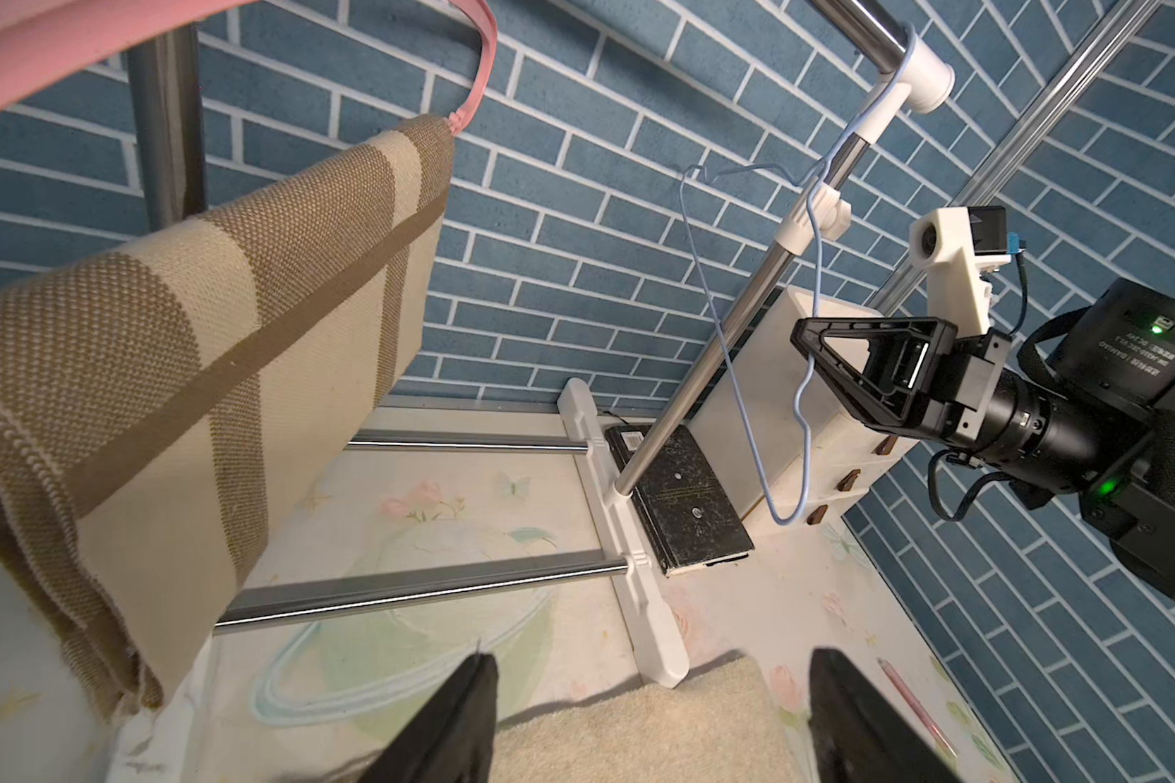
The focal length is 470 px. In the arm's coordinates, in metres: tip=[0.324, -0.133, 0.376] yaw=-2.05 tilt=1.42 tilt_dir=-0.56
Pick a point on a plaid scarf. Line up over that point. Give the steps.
Plaid scarf: pixel (175, 390)
Spot straight below the gripper: below the picture
Offset right in the picture ≈ -0.156 m
Offset up in the picture ≈ 0.097 m
Picture right, in the arm's axes = (cos(yaw), sin(yaw)) = (cos(-2.05), sin(-2.05)) = (-0.461, -0.887)
Picture up, in the arm's axes = (-sin(yaw), cos(yaw)) = (0.887, -0.461)
Move = offset right * picture right + offset up * picture up = -0.156 * (-0.461, -0.887) + 0.097 * (0.887, -0.461) = (0.158, 0.094) m
New position = tip + move = (0.324, -0.133) + (0.158, 0.094) = (0.482, -0.039) m
Distance to move = sqrt(0.158^2 + 0.094^2) = 0.184 m
Lined up before the move (within 0.02 m)? 0.184 >= 0.02, so no
